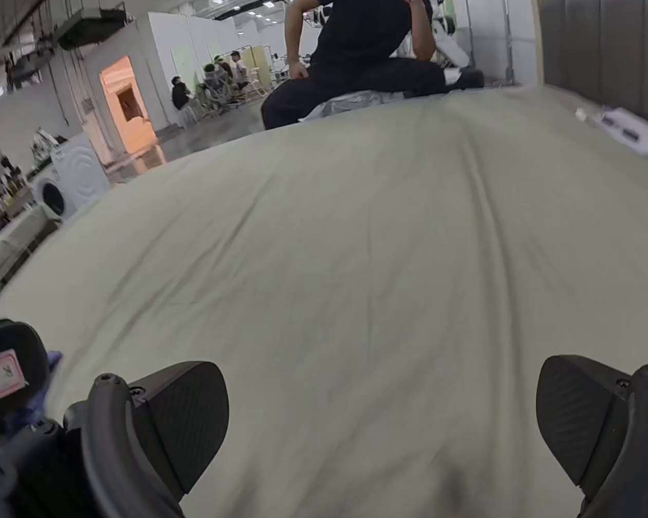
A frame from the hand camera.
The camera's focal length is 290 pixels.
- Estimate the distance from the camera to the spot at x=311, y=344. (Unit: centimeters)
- 24.0 centimeters
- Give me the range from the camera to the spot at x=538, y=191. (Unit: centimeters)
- 29.7 centimeters
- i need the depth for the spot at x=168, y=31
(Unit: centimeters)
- 476.3 centimeters
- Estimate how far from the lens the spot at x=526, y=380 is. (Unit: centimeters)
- 15.7 centimeters
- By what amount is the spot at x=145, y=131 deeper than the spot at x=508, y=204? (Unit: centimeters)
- 549.3 centimeters
